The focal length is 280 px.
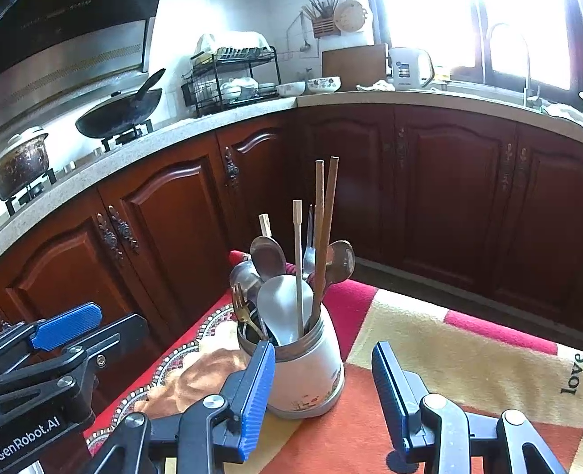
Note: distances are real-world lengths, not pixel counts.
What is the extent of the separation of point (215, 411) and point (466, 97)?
34.92 inches

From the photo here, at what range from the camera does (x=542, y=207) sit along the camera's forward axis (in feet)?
1.915

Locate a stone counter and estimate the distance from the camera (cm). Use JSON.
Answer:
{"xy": [183, 133], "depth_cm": 70.1}

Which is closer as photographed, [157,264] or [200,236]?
[157,264]

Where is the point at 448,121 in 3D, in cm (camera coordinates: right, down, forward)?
(46.5, -37.6, 69.7)

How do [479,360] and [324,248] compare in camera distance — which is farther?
[479,360]

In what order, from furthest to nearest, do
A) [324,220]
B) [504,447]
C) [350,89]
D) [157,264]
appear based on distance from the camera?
[350,89], [157,264], [324,220], [504,447]

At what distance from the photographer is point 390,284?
1.099 m

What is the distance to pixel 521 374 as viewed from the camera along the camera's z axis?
19.8cm

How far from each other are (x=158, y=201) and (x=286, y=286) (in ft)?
2.002

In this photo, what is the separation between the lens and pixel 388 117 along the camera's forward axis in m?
0.822

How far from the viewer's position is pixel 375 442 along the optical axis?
216 mm

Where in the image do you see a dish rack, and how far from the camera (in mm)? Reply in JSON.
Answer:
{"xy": [232, 79], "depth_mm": 1168}

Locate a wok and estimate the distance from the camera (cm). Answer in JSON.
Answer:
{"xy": [121, 115], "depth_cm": 68.6}

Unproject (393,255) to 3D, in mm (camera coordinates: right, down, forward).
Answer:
(427, 72, 1098)

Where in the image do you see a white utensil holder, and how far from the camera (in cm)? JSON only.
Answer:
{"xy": [312, 378], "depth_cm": 22.6}

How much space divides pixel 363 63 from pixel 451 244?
1.041 meters

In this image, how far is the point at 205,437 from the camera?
0.057 meters

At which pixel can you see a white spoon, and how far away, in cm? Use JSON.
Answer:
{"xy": [283, 307], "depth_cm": 25.0}

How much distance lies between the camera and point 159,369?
0.356m

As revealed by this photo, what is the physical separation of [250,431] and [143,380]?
38.9cm

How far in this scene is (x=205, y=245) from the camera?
0.875 meters

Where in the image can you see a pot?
(20, 159)
